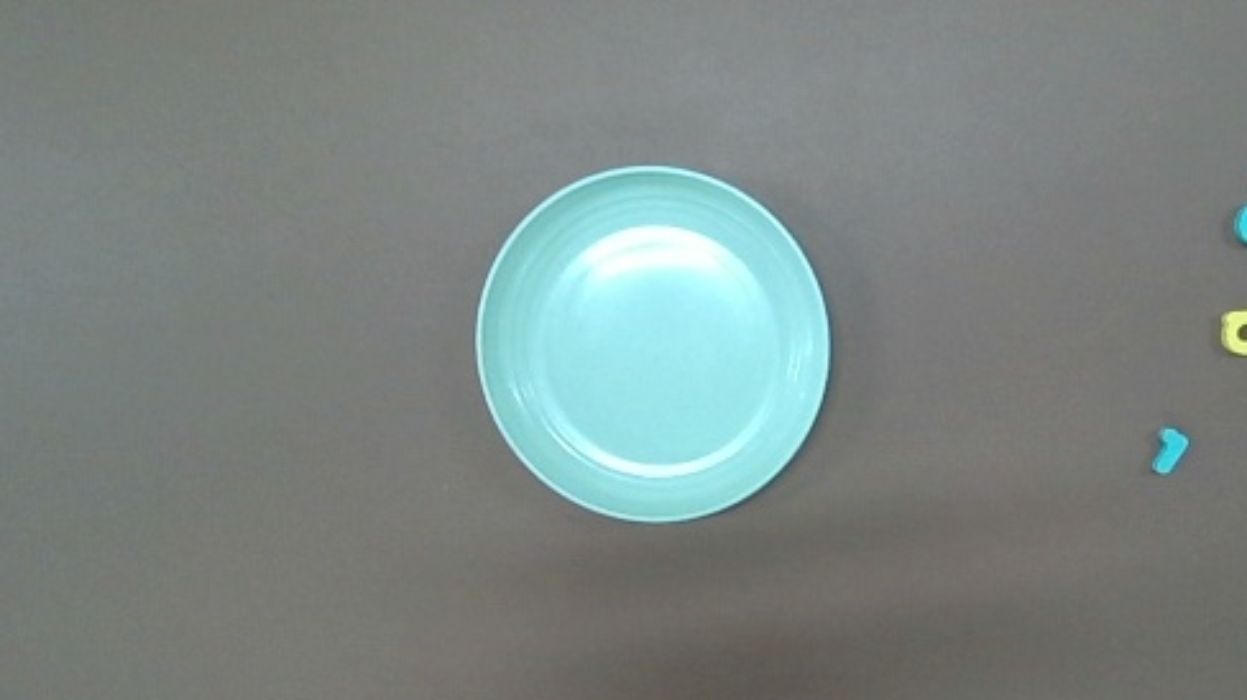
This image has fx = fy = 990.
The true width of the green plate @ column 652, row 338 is 20 centimetres.
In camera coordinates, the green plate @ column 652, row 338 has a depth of 57 centimetres.
